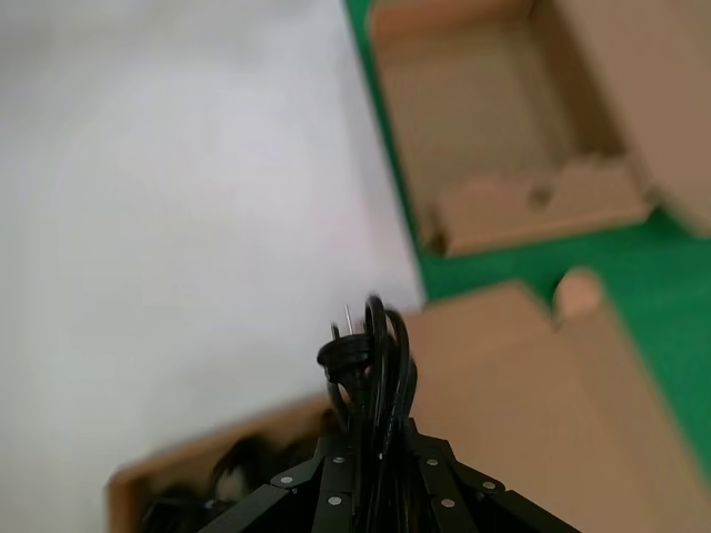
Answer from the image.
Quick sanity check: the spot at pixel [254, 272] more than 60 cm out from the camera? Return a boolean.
false

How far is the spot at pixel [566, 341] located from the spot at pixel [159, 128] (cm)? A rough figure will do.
40 cm

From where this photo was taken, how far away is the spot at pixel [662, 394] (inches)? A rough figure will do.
14 in

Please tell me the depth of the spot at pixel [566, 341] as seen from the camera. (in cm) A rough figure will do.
35 cm

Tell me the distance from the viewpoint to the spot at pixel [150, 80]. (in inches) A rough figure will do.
16 in

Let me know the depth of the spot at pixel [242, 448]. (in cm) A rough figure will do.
30 cm

